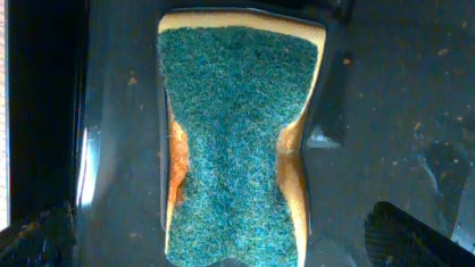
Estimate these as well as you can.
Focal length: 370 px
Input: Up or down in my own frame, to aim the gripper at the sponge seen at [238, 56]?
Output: up
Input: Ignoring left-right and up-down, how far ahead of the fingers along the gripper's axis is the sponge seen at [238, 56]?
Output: 0.033 m
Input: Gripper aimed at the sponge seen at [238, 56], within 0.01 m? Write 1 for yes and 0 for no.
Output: 0
